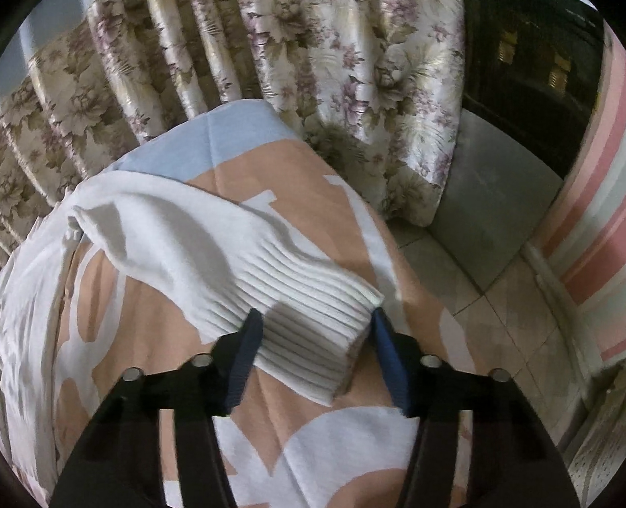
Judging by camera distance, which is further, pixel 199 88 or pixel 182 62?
pixel 199 88

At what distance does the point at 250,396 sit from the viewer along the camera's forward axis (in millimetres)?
109

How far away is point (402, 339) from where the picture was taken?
92mm

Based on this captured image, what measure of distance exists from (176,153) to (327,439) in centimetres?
34.6

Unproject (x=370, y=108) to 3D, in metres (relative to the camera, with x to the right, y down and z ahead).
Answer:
(0.123, -0.313, 0.456)

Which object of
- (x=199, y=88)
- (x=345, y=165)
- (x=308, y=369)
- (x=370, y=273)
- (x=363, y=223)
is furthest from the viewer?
(x=345, y=165)

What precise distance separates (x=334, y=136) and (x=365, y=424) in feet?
2.18

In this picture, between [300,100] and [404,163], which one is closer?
[300,100]

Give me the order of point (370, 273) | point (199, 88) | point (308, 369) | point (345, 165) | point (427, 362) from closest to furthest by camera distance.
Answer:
point (427, 362), point (308, 369), point (370, 273), point (199, 88), point (345, 165)

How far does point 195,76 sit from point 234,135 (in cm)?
32.5

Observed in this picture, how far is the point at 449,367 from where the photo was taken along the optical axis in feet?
0.23

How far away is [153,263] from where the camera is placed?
0.547 ft

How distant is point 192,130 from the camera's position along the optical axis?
1.040 feet

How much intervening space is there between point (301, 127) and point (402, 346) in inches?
25.28

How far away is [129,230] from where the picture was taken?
0.635 feet

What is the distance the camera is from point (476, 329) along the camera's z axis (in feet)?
2.11

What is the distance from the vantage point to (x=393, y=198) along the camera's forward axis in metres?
0.75

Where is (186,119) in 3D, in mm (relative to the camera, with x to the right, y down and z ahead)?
(-327, -345, 509)

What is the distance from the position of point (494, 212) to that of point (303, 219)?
616 millimetres

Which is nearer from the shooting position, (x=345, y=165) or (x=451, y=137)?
(x=451, y=137)

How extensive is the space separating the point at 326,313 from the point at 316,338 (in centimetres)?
1.4

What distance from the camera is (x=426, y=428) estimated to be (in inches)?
1.87

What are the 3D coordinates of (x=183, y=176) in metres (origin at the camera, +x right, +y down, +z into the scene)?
(-0.144, -0.086, 0.239)
